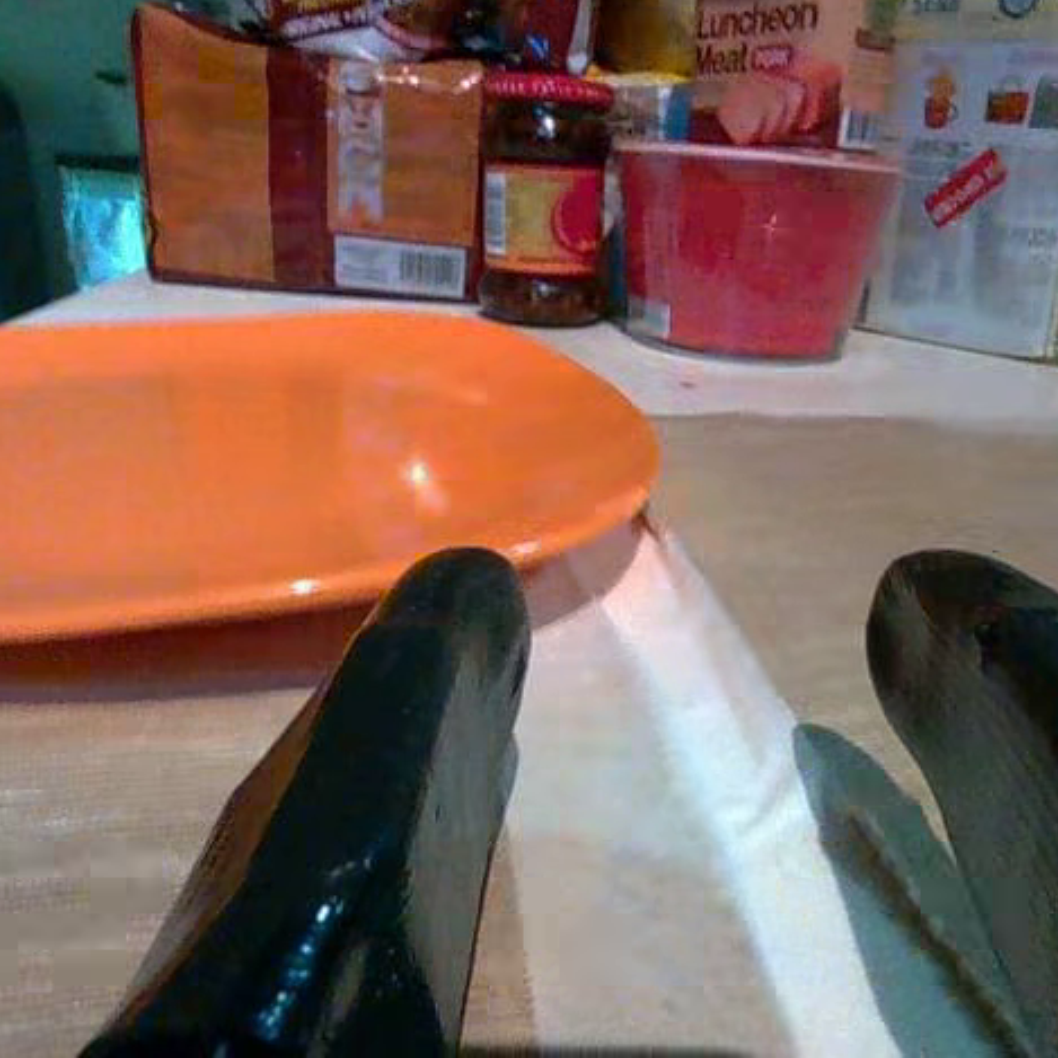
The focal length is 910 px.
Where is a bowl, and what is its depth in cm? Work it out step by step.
Pixel: (750, 240)
Opposite edges: (626, 244), (874, 260)
Size in pixels = √((874 - 626)² + (260 - 244)²) = 249 px
Physical size ≈ 10.6 cm
Depth = focal length × physical size / size in pixels = 910 × 10.6 / 249 = 38.7 cm
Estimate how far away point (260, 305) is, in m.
0.42
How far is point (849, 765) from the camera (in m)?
0.12
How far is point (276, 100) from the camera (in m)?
0.41
